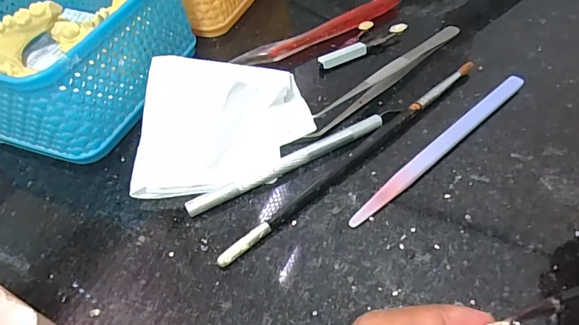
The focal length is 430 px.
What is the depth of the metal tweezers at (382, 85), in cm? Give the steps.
Edge pixels: (305, 136), (458, 27)
Actual span across the view ~ 11.5 cm
Apparent span = sqrt((458 - 305)**2 + (136 - 27)**2) = 188 px
Depth = focal length * actual span / apparent span = 430 * 11.5 / 188 = 26.3 cm
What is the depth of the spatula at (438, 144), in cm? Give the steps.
Edge pixels: (348, 225), (521, 78)
Actual span across the view ~ 12.1 cm
Apparent span = sqrt((521 - 348)**2 + (225 - 78)**2) = 227 px
Depth = focal length * actual span / apparent span = 430 * 12.1 / 227 = 22.9 cm
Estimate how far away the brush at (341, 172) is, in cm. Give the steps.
Edge pixels: (218, 266), (474, 63)
Actual span across the view ~ 17.4 cm
Apparent span = sqrt((474 - 218)**2 + (266 - 63)**2) = 327 px
Depth = focal length * actual span / apparent span = 430 * 17.4 / 327 = 22.9 cm
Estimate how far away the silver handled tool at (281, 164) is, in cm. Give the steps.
Edge pixels: (186, 209), (397, 111)
Actual span across the view ~ 12.4 cm
Apparent span = sqrt((397 - 186)**2 + (209 - 111)**2) = 233 px
Depth = focal length * actual span / apparent span = 430 * 12.4 / 233 = 22.9 cm
